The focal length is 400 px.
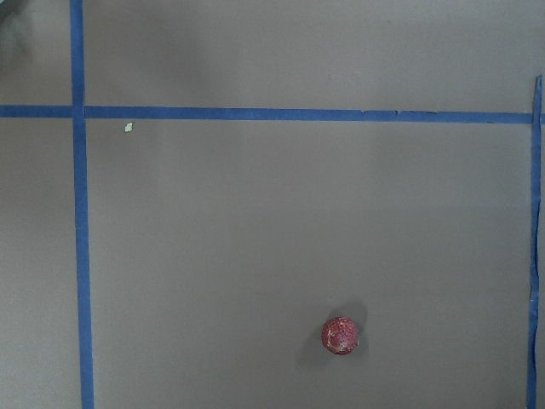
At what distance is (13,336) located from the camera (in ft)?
1.033

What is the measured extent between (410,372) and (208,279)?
20.0 cm

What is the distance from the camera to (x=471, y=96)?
0.353m

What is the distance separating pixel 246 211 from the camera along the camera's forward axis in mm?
333

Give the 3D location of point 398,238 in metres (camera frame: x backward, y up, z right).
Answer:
(-0.350, -0.028, 0.111)

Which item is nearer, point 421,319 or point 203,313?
point 203,313

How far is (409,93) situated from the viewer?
0.346 metres

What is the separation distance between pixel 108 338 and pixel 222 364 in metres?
0.096

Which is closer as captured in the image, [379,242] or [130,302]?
[130,302]

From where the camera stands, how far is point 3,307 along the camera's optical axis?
313 mm

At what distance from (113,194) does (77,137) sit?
0.173ft

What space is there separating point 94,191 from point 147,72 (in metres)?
0.105

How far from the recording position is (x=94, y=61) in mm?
314

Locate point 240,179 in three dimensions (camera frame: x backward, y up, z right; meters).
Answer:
(-0.331, 0.023, -0.027)

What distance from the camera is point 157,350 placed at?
0.329 meters

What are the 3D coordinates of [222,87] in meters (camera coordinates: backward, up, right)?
(-0.326, 0.098, -0.041)

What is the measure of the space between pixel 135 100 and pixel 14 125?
0.095 m

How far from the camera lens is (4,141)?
0.308 metres

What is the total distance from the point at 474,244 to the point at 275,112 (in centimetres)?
21.5

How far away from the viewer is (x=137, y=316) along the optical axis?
0.326 metres
